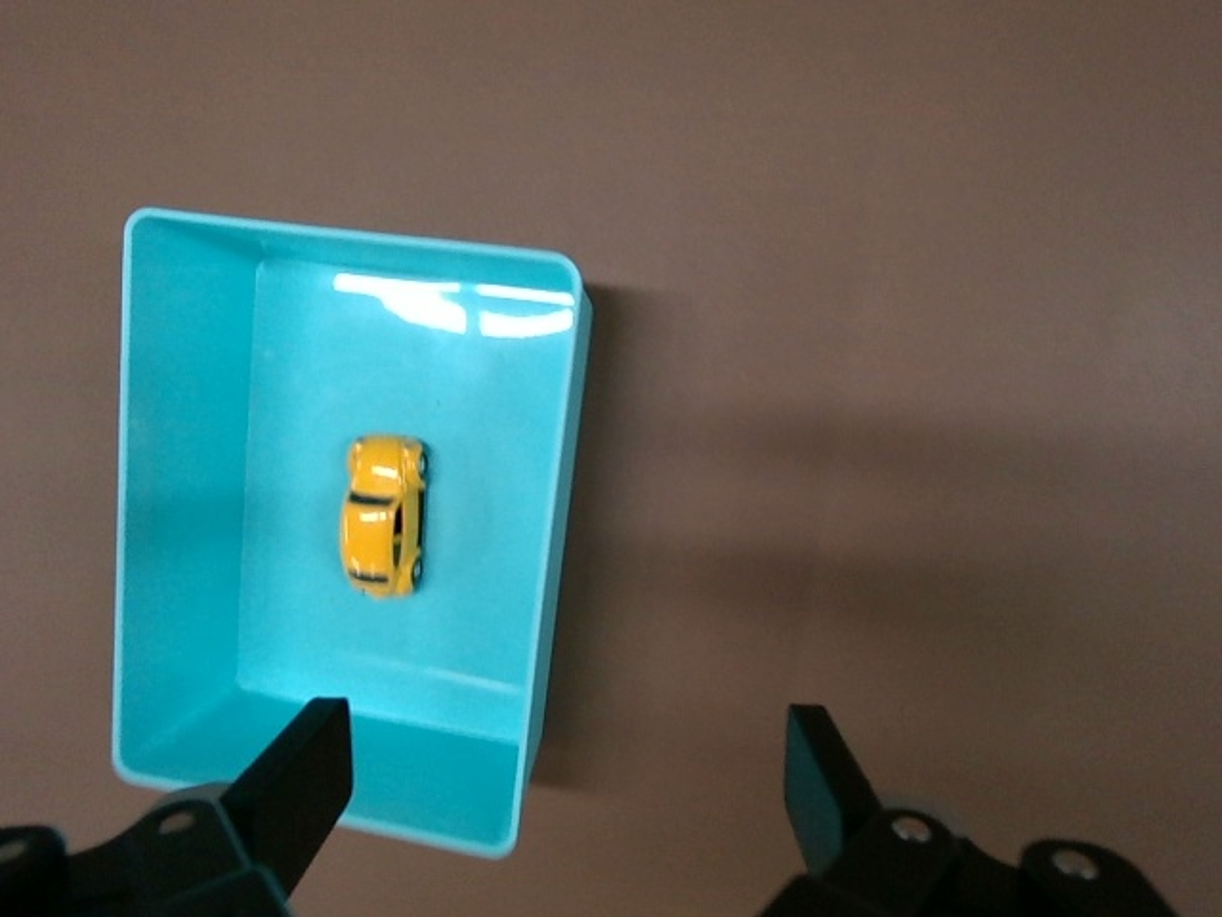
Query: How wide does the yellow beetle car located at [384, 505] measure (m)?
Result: about 0.05 m
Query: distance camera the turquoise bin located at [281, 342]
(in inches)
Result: about 19 in
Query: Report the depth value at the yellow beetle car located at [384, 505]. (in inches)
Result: about 18 in
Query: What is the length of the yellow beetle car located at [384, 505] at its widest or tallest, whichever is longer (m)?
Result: about 0.10 m
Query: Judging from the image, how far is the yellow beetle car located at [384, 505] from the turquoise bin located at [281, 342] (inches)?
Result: about 5 in
